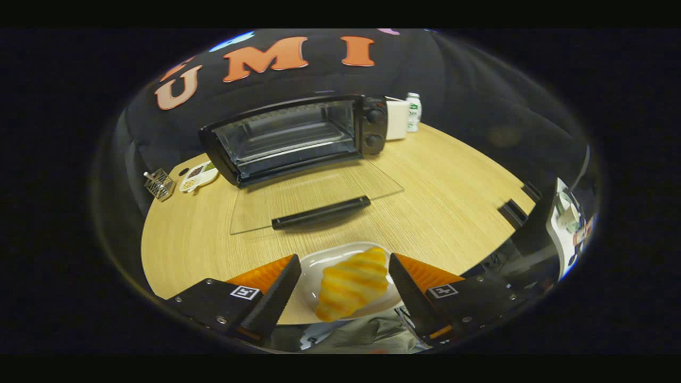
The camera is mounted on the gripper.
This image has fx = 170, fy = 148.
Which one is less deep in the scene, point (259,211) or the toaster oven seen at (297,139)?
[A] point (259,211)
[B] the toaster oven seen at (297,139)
[A] point (259,211)
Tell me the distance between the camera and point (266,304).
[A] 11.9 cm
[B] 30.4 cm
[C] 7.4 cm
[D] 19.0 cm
[C] 7.4 cm
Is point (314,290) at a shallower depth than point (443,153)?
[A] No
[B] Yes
[B] Yes
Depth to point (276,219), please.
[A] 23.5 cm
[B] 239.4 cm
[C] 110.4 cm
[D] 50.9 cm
[A] 23.5 cm
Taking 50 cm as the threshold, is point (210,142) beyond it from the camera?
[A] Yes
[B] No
[B] No
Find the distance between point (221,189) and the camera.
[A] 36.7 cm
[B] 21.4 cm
[A] 36.7 cm
